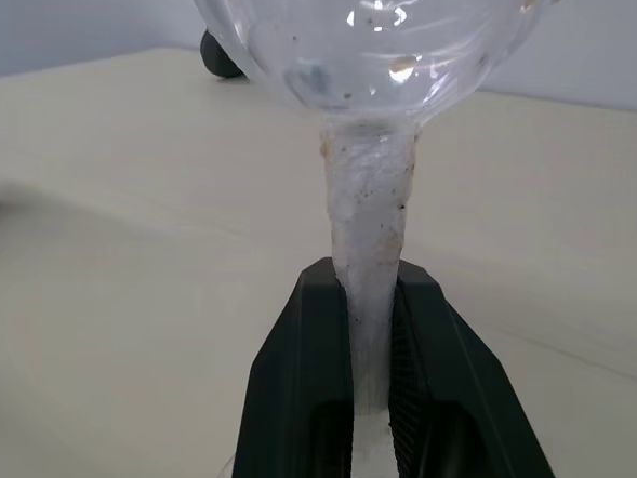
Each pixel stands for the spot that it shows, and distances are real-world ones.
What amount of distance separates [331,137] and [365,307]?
0.098ft

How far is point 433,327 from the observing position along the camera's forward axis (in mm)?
68

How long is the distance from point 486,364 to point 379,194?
0.03 m

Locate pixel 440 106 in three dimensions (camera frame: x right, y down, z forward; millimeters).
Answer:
(22, -24, 78)

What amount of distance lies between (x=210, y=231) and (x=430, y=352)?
0.629 ft

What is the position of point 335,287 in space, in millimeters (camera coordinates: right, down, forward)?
(3, 9, 76)

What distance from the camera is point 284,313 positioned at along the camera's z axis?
0.238ft

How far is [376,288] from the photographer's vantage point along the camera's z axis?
0.07 metres

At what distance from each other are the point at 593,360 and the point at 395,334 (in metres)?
0.13

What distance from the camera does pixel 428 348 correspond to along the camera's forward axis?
0.06 meters

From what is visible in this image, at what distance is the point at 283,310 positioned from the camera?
0.07 metres

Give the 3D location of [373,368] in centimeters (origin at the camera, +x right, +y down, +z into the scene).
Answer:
(1.0, 2.3, 7.5)

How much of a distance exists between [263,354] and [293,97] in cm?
4.7

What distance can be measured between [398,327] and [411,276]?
0.01 meters

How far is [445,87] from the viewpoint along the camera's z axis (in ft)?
0.25

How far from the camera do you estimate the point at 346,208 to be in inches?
2.85

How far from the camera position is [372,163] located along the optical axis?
71mm

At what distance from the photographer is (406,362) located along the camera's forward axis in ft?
0.22
